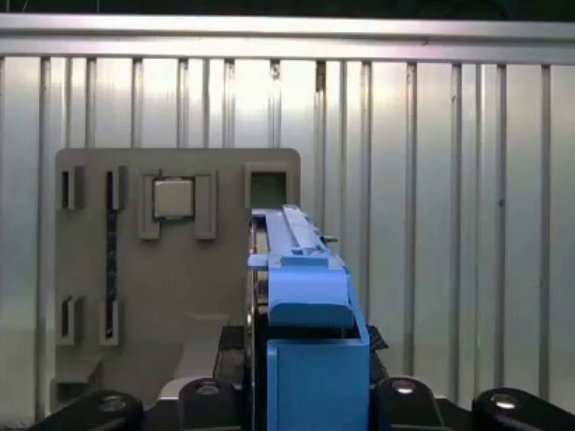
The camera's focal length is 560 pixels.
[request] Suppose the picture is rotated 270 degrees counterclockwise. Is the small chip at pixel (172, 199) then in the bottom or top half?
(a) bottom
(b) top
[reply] (b) top
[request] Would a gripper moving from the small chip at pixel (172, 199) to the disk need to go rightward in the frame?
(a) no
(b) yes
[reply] (b) yes
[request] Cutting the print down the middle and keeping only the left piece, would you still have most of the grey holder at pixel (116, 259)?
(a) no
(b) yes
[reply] (b) yes
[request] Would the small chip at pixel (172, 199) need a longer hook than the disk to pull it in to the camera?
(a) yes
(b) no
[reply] (a) yes
